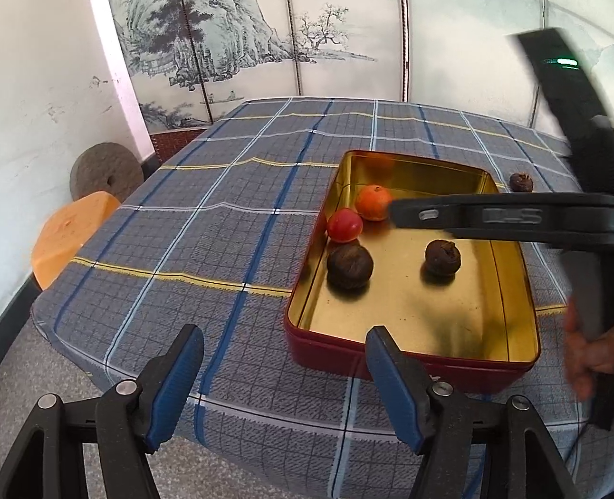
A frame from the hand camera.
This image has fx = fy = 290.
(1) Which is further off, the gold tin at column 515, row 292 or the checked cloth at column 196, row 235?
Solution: The checked cloth.
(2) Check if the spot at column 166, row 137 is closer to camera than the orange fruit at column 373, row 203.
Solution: No.
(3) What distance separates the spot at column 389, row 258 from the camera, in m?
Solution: Somewhere near 0.268 m.
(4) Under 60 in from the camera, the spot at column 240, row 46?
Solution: Yes.
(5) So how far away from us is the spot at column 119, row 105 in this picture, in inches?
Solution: About 52.1 in from the camera.
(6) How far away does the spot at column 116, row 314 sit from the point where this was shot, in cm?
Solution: The spot at column 116, row 314 sits about 23.9 cm away.
